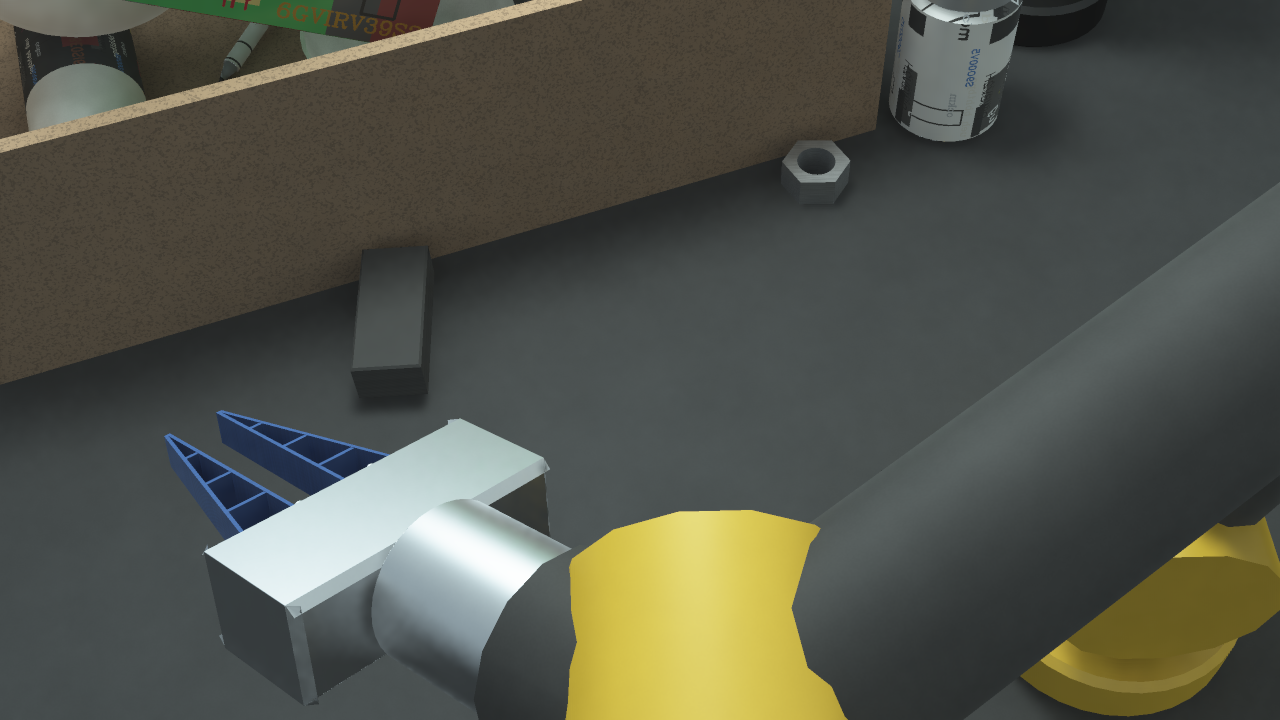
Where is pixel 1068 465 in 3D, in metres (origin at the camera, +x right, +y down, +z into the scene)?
(0.128, 0.031, 0.422)

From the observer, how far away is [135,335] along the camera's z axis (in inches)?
34.19

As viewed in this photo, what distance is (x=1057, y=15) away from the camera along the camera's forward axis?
3.231ft

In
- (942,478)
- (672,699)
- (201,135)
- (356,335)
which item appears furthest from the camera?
(356,335)

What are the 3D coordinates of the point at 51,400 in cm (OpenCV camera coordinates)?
(-35.4, 2.4, 85.1)

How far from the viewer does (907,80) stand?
3.046ft

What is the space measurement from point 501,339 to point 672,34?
0.689ft

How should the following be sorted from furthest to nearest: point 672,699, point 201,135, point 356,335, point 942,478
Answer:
point 356,335, point 201,135, point 942,478, point 672,699

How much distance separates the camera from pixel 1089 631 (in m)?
0.653

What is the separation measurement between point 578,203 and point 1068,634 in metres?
0.548

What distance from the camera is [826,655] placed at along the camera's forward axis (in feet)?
1.330

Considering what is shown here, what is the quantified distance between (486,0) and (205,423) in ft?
1.252

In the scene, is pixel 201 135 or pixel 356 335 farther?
pixel 356 335

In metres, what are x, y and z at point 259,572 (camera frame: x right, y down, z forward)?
(-0.131, 0.073, 0.488)

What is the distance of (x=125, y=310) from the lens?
0.850 m

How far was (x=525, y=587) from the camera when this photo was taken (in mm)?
452

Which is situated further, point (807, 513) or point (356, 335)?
point (356, 335)

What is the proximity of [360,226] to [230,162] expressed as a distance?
3.83 inches

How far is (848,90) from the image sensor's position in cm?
92.8

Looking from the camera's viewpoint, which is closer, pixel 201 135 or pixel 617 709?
pixel 617 709

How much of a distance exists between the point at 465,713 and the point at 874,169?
17.78 inches

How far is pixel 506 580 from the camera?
0.464m

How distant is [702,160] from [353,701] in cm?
41.3
